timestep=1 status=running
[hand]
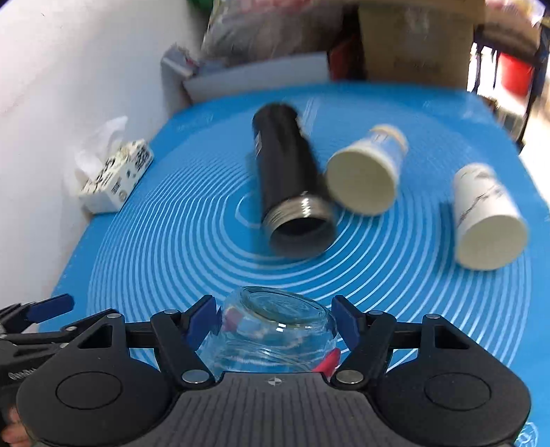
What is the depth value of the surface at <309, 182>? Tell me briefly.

Somewhere near 8.2 in.

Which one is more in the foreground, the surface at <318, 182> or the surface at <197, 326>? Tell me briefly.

The surface at <197, 326>, it seems.

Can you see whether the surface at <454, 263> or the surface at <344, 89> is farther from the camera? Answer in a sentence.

The surface at <344, 89> lies farther out.

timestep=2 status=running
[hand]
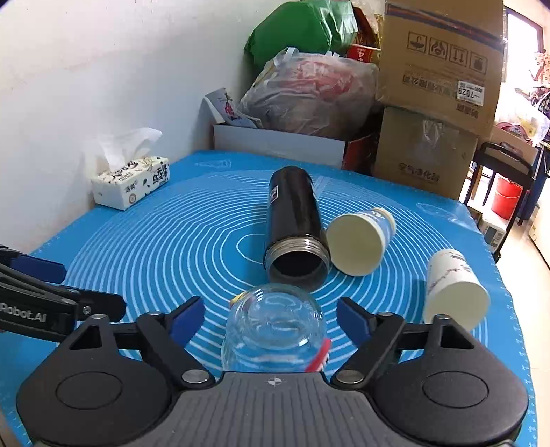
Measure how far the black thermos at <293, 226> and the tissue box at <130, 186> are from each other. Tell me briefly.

roughly 11.7 in

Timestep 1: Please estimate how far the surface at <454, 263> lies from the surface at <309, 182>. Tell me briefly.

Just about 5.8 in.

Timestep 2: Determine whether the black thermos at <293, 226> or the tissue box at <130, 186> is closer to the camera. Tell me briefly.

The black thermos.

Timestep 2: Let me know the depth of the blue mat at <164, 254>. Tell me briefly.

Close to 11.8 in.

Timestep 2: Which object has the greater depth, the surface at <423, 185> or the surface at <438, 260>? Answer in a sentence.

I'd go with the surface at <423, 185>.

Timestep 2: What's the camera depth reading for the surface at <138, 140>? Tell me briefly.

Roughly 16.1 in.

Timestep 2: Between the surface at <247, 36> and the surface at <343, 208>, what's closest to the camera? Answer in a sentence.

The surface at <343, 208> is the nearer one.

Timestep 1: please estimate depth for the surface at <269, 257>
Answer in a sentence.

It's about 9.6 in away.

